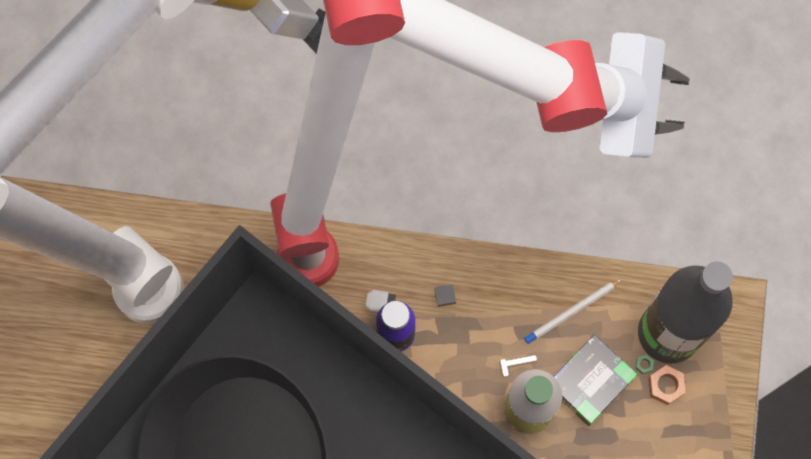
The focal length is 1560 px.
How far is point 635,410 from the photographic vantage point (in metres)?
1.83

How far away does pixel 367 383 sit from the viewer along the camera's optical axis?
6.040 ft

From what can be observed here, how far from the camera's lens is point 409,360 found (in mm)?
1679

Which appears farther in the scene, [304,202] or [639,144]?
[304,202]

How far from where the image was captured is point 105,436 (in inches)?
70.50

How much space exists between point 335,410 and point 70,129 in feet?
4.02

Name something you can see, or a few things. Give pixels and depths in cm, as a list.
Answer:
- nut [674, 377]: 182.9 cm
- bottle [687, 312]: 164.6 cm

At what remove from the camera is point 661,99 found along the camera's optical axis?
287.3 cm

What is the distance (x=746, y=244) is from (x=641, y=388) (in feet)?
3.38

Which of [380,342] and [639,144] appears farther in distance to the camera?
[380,342]

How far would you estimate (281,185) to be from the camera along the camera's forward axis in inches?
111.56

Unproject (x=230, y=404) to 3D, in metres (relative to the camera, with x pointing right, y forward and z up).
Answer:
(-0.201, 1.789, -0.201)

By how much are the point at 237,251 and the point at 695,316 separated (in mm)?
509

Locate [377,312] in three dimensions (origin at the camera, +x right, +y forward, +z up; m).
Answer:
(-0.034, 1.855, -0.098)

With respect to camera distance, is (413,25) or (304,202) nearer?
(413,25)

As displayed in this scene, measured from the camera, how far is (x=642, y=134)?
4.700 ft

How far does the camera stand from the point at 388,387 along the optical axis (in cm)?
184.0

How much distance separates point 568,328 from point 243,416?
399 mm
